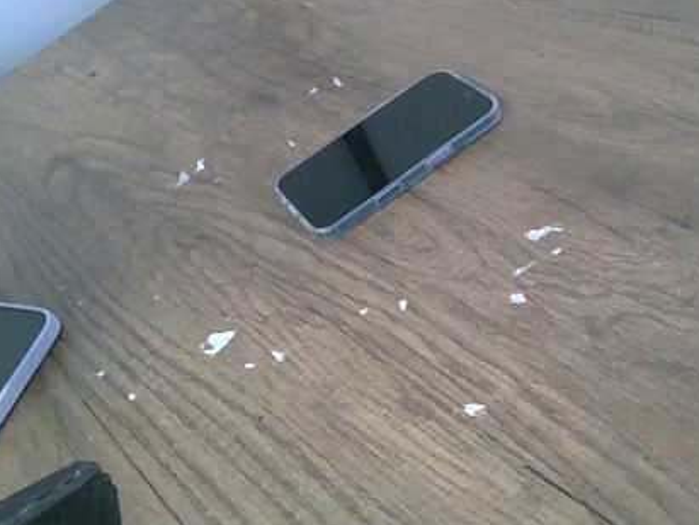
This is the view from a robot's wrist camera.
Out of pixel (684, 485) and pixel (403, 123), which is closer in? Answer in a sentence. For pixel (684, 485) versus pixel (403, 123), closer to the camera is pixel (684, 485).
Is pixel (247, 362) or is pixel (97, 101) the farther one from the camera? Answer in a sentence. Given pixel (247, 362) and pixel (97, 101), the farther one from the lens is pixel (97, 101).
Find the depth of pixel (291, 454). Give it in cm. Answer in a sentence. The distance between the lens and pixel (291, 454) is 33.4 cm.
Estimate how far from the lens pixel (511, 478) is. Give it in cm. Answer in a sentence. The image puts pixel (511, 478) at a depth of 28.8 cm.
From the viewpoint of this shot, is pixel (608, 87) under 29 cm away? no
